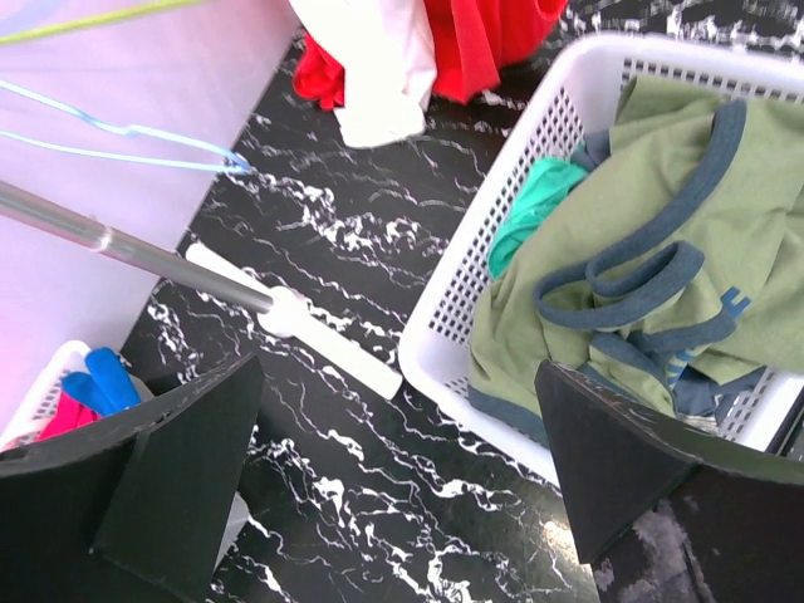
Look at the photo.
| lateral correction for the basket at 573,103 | right |
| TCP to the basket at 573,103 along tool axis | 35.9 centimeters |
